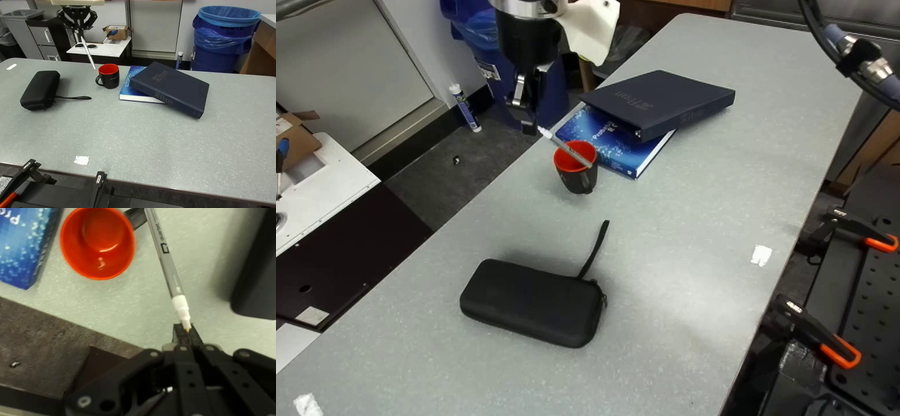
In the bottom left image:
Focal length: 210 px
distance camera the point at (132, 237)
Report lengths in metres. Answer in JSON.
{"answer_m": 0.251}
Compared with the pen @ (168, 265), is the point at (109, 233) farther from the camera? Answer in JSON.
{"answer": true}
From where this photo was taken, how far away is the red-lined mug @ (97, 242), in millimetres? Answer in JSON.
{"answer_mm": 330}
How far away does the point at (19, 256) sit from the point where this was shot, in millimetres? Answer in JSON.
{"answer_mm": 307}
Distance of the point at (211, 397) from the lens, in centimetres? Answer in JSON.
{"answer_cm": 9.0}
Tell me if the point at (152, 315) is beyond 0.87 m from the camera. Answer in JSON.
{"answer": false}
